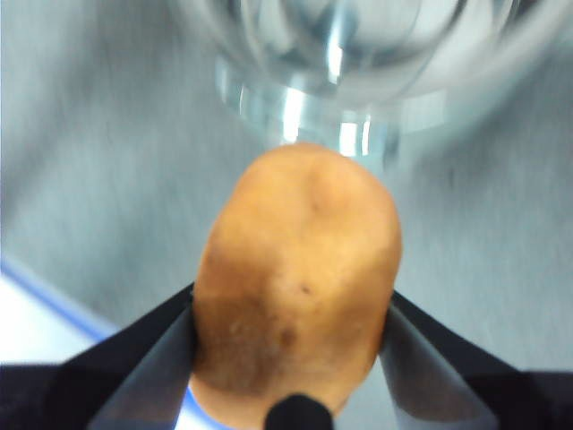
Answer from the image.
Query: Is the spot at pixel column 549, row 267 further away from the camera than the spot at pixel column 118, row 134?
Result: no
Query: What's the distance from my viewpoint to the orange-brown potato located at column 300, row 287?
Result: about 9.1 cm
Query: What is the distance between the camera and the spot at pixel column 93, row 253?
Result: about 38.0 cm
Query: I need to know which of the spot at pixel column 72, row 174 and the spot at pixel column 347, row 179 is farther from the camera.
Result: the spot at pixel column 72, row 174
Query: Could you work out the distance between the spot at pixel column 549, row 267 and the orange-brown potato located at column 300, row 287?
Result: about 29.3 cm
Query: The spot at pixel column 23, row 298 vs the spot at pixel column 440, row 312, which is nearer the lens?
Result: the spot at pixel column 440, row 312
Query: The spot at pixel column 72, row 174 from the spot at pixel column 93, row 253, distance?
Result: about 7.7 cm
